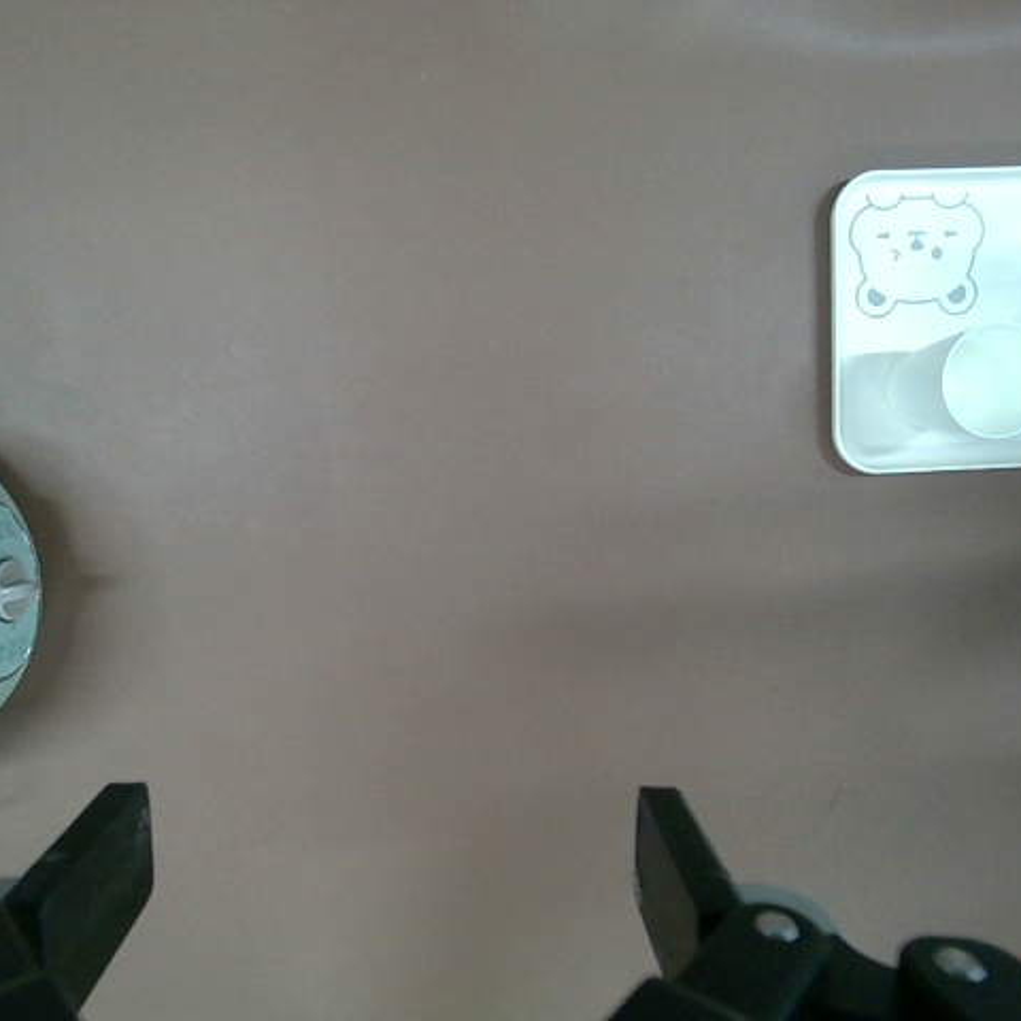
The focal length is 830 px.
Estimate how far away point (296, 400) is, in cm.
60.4
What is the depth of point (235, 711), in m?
0.623
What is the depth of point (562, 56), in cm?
59.1
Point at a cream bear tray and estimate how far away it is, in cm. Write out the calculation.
Pixel: (975, 277)
Endpoints: (975, 171), (975, 466)
Span in pixels = 466 - 171 = 295 px
Physical span ≈ 22.0 cm
Depth = focal length · physical span / span in pixels = 830 · 22.0 / 295 = 61.9 cm
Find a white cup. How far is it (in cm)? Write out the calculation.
Pixel: (983, 381)
Endpoints: (971, 330), (971, 432)
Span in pixels = 432 - 330 = 102 px
Physical span ≈ 6.6 cm
Depth = focal length · physical span / span in pixels = 830 · 6.6 / 102 = 53.7 cm
